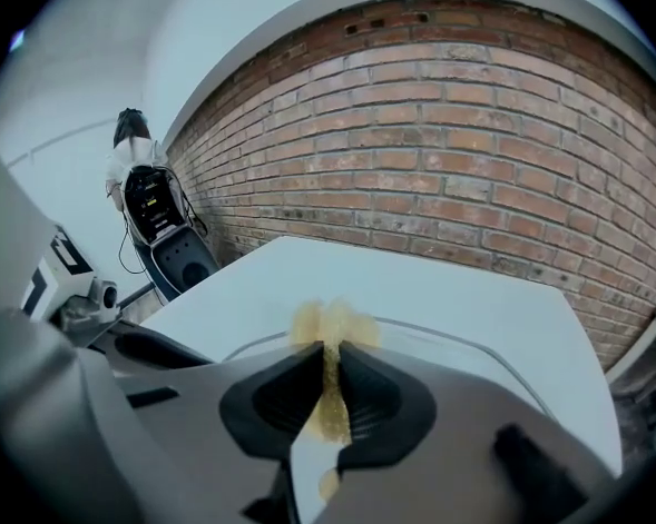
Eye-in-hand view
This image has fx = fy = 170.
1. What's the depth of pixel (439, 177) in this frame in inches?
13.7 inches.
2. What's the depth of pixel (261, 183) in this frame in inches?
26.7 inches.
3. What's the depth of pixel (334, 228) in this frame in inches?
23.3 inches.
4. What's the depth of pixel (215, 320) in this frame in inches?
10.0 inches.
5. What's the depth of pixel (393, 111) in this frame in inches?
12.7 inches.
